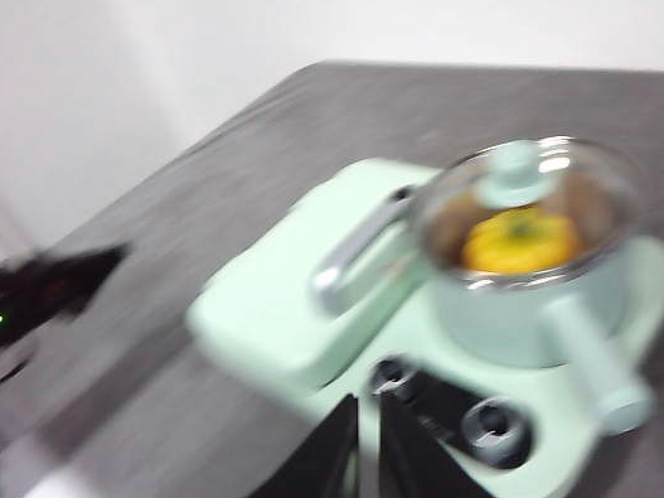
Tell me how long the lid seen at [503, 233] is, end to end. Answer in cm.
15.1 cm
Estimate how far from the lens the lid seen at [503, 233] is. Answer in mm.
439 mm
